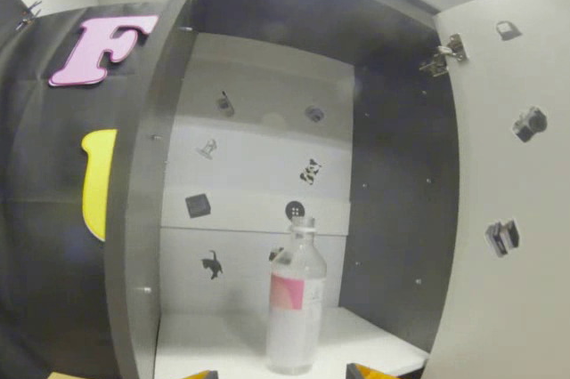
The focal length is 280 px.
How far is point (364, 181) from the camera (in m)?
0.543
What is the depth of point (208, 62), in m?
0.468
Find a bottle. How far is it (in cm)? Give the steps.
Location: (297, 263)
Edge pixels: (269, 293), (323, 297)
Span in the image = √((323 − 269)² + (297 − 293)²) = 54 px
Actual span ≈ 5.9 cm
Depth = focal length × actual span ÷ span in the image = 280 × 5.9 ÷ 54 = 30.6 cm
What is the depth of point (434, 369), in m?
0.324
